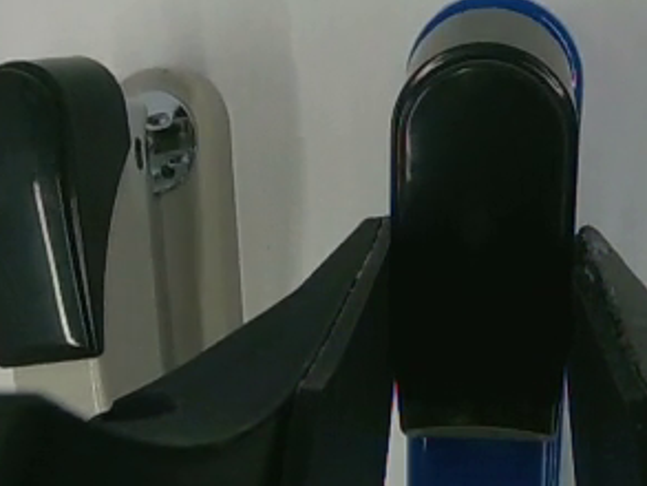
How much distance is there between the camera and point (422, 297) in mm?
132

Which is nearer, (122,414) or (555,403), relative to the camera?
(122,414)

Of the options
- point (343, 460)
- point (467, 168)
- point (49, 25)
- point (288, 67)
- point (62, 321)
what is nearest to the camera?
point (343, 460)

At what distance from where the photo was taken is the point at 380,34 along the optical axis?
0.221m

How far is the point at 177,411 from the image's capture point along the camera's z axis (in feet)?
0.249

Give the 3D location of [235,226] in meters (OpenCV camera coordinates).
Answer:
(-0.022, -0.005, 0.236)

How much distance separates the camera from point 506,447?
0.142 metres

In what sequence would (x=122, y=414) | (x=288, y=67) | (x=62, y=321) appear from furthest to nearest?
(x=288, y=67) → (x=62, y=321) → (x=122, y=414)

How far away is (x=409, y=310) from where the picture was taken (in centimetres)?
13.3

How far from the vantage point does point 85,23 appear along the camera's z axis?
25.6 cm

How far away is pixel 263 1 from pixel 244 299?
0.262ft

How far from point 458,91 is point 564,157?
0.060 feet

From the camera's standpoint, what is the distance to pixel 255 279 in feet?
0.768

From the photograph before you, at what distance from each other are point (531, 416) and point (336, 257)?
39 millimetres

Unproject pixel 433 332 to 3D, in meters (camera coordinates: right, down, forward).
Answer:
(0.017, 0.013, 0.133)

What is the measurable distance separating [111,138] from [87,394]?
0.180ft

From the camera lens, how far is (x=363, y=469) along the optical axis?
116mm

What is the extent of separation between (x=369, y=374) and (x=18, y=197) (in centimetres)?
10.1

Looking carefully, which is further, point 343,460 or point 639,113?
point 639,113

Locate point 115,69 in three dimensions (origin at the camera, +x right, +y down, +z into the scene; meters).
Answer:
(-0.058, -0.049, 0.252)

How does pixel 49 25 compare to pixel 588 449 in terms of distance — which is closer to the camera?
pixel 588 449

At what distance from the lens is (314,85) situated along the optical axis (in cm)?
22.8

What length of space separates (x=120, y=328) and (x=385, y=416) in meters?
0.081
